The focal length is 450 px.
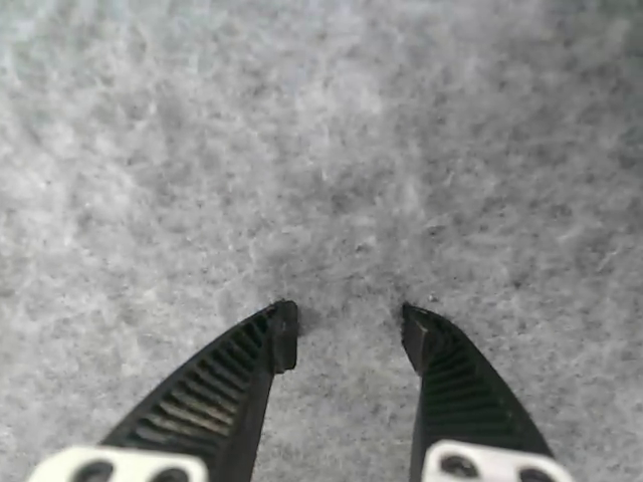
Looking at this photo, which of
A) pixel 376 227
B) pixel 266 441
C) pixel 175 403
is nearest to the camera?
pixel 175 403

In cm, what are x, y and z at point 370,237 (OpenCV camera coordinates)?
(0.9, -0.1, 10.9)

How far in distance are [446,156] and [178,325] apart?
0.081 metres

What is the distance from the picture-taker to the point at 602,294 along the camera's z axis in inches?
4.52

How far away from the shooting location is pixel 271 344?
10.4 centimetres

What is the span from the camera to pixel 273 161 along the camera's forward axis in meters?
0.102

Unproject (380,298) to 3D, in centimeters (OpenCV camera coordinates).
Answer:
(1.3, 1.5, 11.6)

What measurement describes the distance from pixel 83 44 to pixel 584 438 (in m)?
0.165

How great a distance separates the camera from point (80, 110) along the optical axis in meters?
0.099

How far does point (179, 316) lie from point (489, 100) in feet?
0.301

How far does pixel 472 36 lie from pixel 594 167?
0.132 ft

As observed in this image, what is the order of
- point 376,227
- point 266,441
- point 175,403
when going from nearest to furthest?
1. point 175,403
2. point 376,227
3. point 266,441

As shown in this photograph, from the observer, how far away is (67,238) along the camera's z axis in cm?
11.1

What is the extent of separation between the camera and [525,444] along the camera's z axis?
8.0 centimetres

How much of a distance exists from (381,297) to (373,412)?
1.52 inches

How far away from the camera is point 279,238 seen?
11.0cm

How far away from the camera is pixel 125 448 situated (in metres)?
0.073

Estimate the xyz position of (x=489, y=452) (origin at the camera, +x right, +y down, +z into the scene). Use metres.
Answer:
(0.026, 0.035, 0.075)

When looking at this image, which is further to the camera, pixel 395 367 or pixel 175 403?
pixel 395 367

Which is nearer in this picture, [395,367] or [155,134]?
[155,134]

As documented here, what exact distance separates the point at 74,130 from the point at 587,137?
11.2 cm

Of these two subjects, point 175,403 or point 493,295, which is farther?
point 493,295

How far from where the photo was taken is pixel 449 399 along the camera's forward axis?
91mm
